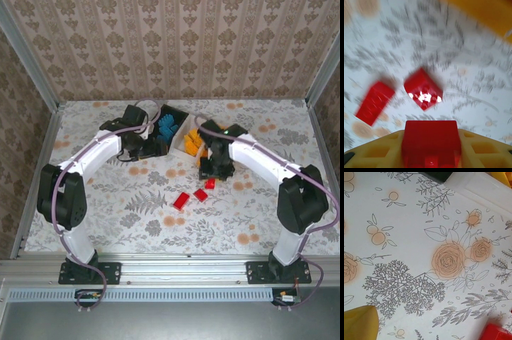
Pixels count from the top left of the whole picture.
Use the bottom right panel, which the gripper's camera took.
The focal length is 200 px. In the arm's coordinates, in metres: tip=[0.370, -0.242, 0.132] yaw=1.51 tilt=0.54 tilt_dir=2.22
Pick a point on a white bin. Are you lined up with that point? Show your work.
White bin: at (494, 185)
Going straight down, the gripper lands at: (400, 264)
Error right in the picture ≈ 0.077 m
Error up in the picture ≈ 0.074 m
Picture right, in the arm's axes = (cos(yaw), sin(yaw)) = (cos(1.51), sin(1.51)) = (0.061, 0.998)
Picture up, in the arm's axes = (-sin(yaw), cos(yaw)) = (-0.998, 0.061)
Move = error right · picture right + error up · picture up = 0.077 · (0.061, 0.998) + 0.074 · (-0.998, 0.061) = (-0.069, 0.081) m
Target = tip + move = (0.370, -0.242) + (-0.069, 0.081) = (0.301, -0.161) m
Distance to move = √((-0.069)² + 0.081²) = 0.106 m
Lined up (within 0.02 m)? 0.106 ≥ 0.02, so no
